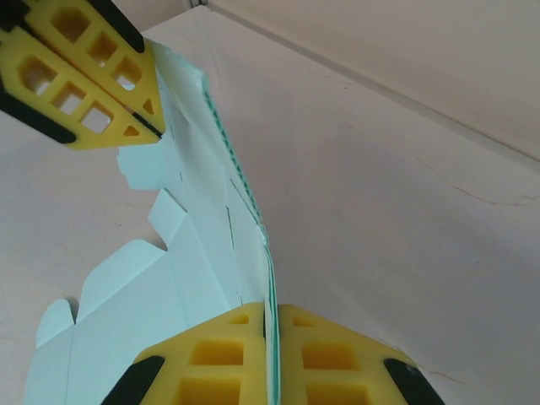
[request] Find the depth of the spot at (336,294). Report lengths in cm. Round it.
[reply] 28 cm
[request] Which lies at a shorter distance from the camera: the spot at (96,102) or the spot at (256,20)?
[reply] the spot at (96,102)
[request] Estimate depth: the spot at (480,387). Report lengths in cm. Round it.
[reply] 23 cm
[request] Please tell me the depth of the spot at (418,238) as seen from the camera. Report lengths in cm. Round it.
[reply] 30 cm
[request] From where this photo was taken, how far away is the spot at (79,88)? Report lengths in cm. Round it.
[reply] 12 cm
